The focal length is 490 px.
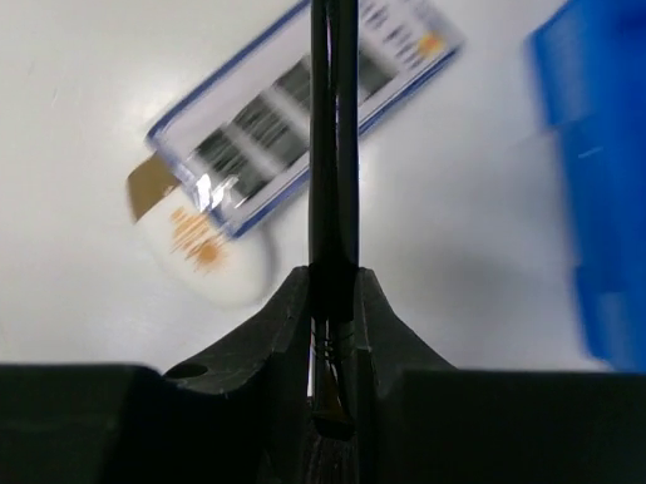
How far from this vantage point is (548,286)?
0.28 metres

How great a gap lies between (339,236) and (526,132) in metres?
0.19

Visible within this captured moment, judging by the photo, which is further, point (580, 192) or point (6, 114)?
point (6, 114)

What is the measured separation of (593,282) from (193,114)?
0.755ft

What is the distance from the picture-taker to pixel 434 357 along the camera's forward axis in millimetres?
81

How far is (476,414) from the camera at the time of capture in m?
0.03

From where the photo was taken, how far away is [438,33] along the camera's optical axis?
0.27 meters

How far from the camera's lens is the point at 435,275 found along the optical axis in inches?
11.16

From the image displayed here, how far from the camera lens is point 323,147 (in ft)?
0.42

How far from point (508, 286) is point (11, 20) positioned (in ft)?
1.09

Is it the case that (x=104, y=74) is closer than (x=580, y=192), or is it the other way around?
(x=580, y=192)

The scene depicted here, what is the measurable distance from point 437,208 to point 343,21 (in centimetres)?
17.4

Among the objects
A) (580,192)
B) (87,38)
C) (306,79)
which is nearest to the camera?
(580,192)

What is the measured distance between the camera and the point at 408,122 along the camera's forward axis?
27.5cm

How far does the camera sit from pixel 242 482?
0.06m

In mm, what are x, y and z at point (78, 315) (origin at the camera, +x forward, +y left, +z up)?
(313, 150, -45)

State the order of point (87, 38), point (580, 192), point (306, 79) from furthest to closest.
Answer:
point (87, 38), point (306, 79), point (580, 192)

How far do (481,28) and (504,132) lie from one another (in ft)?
0.20

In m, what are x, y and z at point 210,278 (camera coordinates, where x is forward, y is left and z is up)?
(0.280, 0.062, -0.020)

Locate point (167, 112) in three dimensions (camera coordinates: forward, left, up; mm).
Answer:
(291, 91, 77)

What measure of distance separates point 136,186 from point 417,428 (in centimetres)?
27.6

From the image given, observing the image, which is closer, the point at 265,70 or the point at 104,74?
the point at 265,70

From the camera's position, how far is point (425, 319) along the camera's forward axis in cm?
28.7
